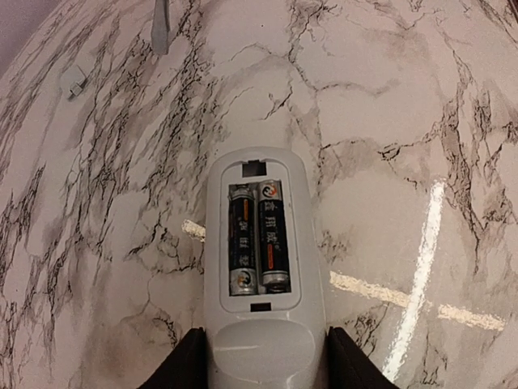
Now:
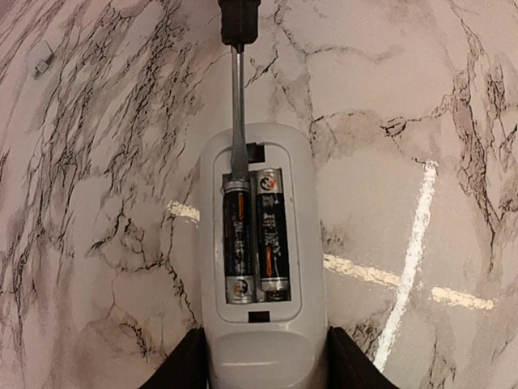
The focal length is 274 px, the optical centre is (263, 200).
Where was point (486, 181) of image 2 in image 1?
[470, 196]
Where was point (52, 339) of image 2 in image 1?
[85, 334]
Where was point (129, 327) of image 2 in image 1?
[162, 321]
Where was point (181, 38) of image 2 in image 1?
[208, 73]
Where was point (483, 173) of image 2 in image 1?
[468, 189]
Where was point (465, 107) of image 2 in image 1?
[453, 132]
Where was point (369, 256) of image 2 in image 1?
[368, 259]
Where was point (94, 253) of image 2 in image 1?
[131, 257]
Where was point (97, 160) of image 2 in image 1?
[135, 178]
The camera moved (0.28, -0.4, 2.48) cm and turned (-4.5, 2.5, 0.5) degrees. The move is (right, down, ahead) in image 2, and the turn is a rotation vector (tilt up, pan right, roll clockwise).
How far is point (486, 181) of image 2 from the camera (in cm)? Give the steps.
Match in image 1: (470, 196)
Lens distortion: too large to triangulate
Estimated depth ~ 10.1 cm
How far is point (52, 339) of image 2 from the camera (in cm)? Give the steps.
Match in image 1: (85, 334)
Lens distortion: too large to triangulate
Estimated depth ~ 11.1 cm
